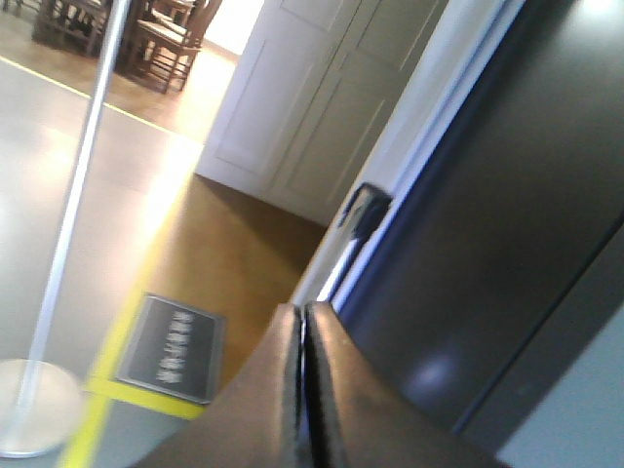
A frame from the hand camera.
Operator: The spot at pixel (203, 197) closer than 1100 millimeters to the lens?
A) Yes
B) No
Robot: B
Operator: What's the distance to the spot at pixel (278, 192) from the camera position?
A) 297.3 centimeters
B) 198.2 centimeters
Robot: A
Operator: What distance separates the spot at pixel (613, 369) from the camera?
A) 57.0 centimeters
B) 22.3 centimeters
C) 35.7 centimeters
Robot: A
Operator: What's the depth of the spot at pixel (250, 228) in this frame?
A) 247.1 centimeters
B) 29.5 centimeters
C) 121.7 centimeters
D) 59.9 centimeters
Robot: A
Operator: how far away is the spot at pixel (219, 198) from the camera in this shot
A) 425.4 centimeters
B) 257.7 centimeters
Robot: B
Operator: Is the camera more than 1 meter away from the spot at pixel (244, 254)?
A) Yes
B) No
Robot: A
